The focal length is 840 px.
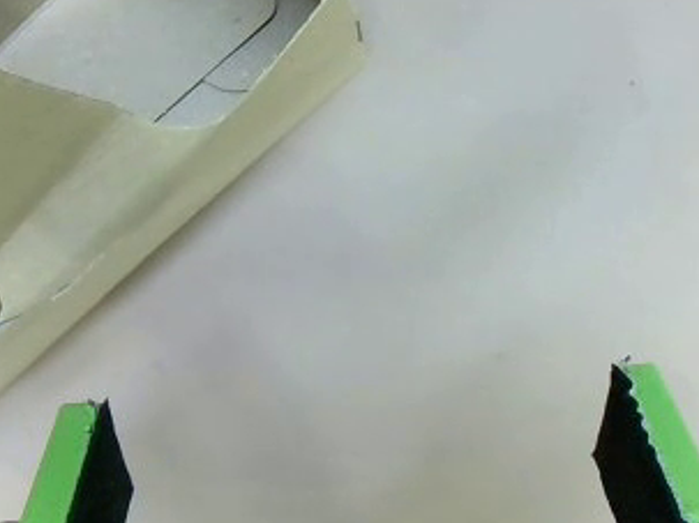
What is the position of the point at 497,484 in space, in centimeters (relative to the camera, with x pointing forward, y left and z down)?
(23.7, -4.3, 6.6)

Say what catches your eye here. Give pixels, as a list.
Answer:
- brown carrier (104,93)

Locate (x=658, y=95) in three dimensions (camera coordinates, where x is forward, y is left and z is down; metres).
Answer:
(0.231, -0.091, -0.047)

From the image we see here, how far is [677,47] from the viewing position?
0.755 feet

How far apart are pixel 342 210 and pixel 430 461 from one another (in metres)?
0.08

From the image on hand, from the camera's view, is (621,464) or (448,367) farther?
(448,367)

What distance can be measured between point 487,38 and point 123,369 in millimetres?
147

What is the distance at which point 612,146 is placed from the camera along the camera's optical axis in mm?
233

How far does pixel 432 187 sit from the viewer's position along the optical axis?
0.779ft

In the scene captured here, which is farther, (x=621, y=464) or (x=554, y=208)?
(x=554, y=208)

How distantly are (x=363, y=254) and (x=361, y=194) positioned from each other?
0.02 metres

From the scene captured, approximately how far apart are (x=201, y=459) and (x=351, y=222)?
0.276 ft

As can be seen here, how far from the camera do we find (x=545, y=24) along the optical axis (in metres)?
0.23

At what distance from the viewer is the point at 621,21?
0.23 meters

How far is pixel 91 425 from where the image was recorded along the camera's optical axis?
0.12 metres

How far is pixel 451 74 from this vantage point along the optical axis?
0.776 ft

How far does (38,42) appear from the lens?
24.8cm
